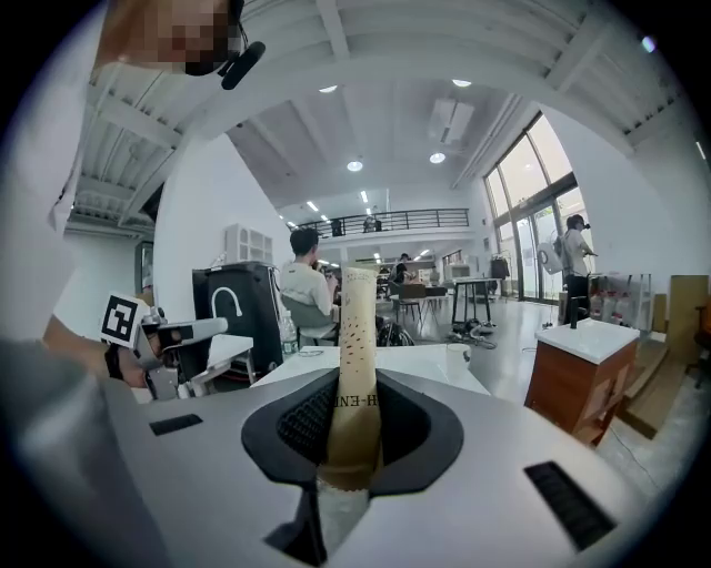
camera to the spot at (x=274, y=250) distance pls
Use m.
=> 3.57 metres
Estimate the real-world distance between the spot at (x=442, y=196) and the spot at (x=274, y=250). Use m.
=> 6.56 metres
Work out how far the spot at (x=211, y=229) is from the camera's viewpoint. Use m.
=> 2.02 metres
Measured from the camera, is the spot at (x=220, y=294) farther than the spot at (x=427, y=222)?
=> no
